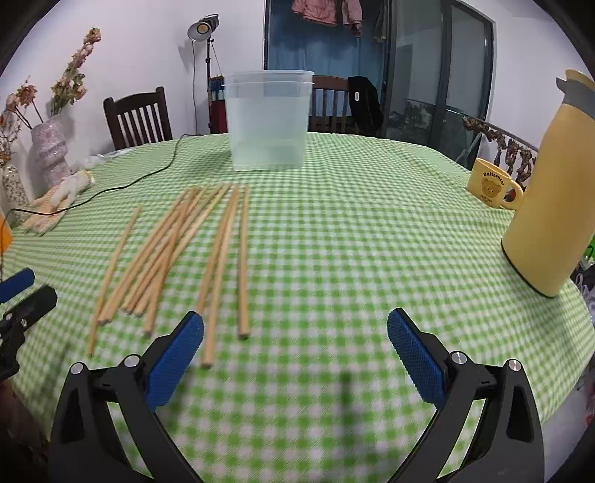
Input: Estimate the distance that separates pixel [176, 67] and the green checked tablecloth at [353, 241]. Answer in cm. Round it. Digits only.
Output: 181
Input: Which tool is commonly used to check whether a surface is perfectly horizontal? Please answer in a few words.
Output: A spirit level
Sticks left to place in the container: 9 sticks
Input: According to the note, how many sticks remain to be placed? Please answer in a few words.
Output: 9 sticks
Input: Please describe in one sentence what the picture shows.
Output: An open gripper with blue pads is positioned over a table with a checked cloth, on which there are wooden sticks, a clear plastic container, a yellow mug and a tall yellow jug.
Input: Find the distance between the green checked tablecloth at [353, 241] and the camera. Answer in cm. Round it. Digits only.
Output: 24
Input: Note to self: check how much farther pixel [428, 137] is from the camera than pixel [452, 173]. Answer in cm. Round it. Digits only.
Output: 142
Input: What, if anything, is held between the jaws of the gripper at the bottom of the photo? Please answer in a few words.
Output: Nothing; the jaws are empty.
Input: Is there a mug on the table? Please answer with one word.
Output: Yes
